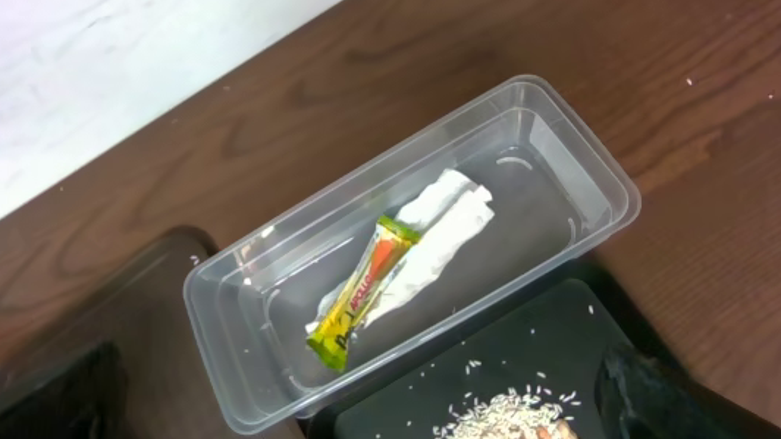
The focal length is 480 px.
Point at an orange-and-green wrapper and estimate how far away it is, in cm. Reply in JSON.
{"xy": [394, 240], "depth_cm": 42.3}
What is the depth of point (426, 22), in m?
0.509
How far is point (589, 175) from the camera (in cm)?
34.7
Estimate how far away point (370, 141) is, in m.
0.485
